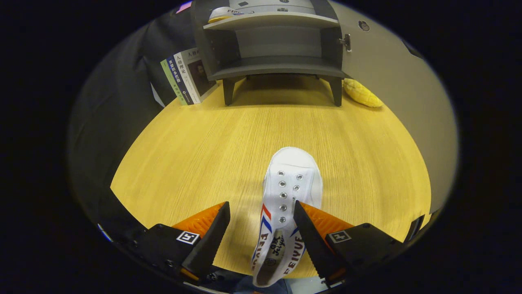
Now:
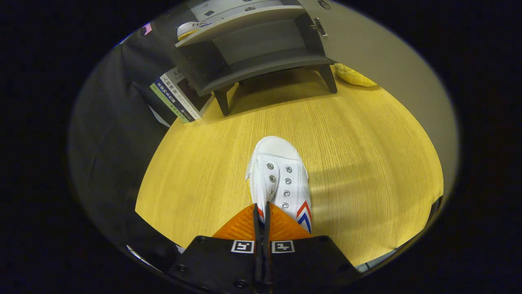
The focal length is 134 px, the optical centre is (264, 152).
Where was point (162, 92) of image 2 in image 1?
[170, 69]
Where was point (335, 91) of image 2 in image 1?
[339, 105]
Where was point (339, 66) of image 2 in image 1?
[349, 82]
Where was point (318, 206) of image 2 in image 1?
hidden
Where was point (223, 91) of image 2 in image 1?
[232, 81]
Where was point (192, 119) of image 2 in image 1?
[191, 102]
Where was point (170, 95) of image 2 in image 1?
[177, 74]
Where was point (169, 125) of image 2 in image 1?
[164, 104]
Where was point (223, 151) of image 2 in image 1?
[218, 140]
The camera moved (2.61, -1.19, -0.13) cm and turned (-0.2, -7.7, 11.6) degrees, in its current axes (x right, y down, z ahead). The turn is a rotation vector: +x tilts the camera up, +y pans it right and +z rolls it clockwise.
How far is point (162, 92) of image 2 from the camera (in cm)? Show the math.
Match in image 1: (170, 69)
Lens distortion: too large to triangulate
Depth by eye ≈ 30.9 cm
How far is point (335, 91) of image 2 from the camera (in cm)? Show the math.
Match in image 1: (339, 105)
Lens distortion: too large to triangulate
Depth by eye ≈ 26.7 cm
